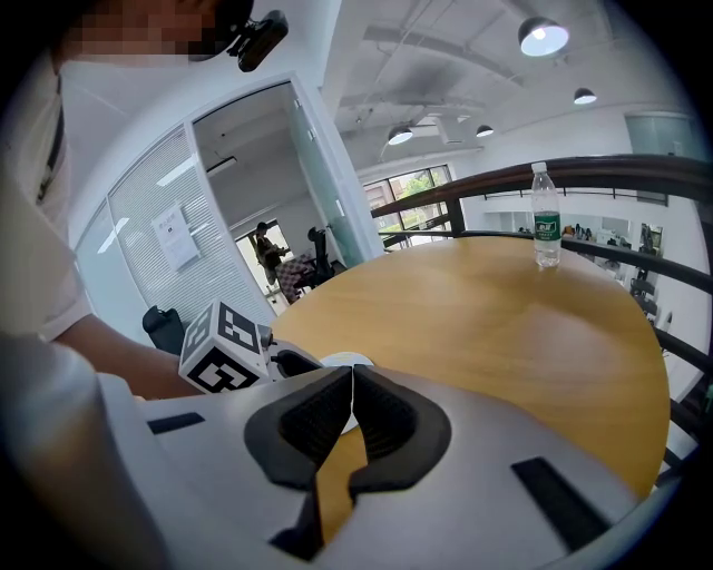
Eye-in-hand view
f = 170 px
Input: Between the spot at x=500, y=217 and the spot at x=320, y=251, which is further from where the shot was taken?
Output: The spot at x=500, y=217.
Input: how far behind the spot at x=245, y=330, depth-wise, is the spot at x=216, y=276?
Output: 0.93 meters.
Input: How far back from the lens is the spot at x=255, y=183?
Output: 3.12 meters.
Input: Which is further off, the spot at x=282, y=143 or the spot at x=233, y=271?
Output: The spot at x=282, y=143.
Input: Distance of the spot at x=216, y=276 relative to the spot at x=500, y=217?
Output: 6.74 meters.
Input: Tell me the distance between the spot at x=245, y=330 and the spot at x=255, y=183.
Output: 4.30 meters.
